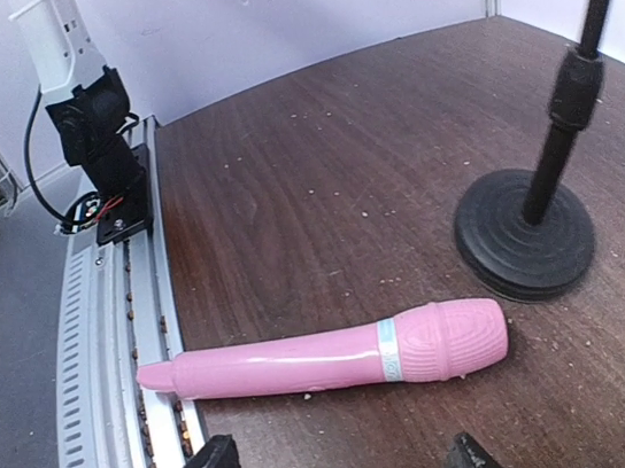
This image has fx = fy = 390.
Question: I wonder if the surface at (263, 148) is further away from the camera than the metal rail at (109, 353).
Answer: yes

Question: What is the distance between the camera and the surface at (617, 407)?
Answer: about 0.163 metres

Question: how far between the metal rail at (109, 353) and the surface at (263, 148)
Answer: about 0.276 metres

